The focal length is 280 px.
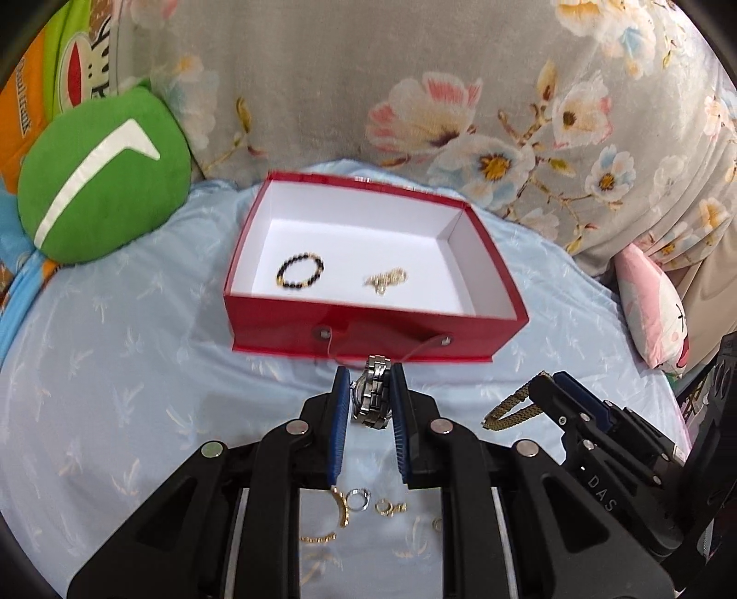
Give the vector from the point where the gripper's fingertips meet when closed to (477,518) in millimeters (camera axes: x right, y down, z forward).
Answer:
(22, 9, -90)

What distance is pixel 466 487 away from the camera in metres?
0.050

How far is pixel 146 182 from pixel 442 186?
0.557 metres

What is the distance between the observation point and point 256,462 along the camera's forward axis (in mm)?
57

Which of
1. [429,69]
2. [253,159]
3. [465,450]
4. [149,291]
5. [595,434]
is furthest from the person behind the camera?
[253,159]

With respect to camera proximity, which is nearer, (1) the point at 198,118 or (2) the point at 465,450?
(2) the point at 465,450

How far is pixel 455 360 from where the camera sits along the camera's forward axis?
0.341 metres

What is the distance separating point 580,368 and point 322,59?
663mm

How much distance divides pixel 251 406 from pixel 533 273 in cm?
54.3

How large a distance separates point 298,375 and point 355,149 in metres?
0.400

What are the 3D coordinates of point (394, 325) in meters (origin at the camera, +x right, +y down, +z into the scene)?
(0.025, 0.026, 0.269)

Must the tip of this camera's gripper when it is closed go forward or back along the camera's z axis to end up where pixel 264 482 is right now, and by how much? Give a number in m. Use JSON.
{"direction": "back", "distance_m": 0.080}

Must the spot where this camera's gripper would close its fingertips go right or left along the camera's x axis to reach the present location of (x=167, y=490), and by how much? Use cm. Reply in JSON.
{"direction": "left", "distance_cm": 4.7}

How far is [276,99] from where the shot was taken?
0.363m

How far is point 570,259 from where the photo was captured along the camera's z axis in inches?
22.95

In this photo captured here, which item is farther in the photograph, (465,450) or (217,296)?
(217,296)

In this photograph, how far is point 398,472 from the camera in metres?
0.231

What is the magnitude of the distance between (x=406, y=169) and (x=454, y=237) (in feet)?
0.529

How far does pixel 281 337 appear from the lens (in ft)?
0.892

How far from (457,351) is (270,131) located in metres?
0.459

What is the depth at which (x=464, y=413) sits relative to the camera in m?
0.290

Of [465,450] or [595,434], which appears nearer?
[465,450]

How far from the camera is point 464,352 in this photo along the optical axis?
1.085 feet

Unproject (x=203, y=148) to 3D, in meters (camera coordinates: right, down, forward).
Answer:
(-0.309, -0.282, 0.411)

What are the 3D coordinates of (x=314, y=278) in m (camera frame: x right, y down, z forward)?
(-0.071, -0.027, 0.369)

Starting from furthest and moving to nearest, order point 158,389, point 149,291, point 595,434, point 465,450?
1. point 149,291
2. point 158,389
3. point 595,434
4. point 465,450

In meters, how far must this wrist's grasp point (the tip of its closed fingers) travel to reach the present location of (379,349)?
0.171
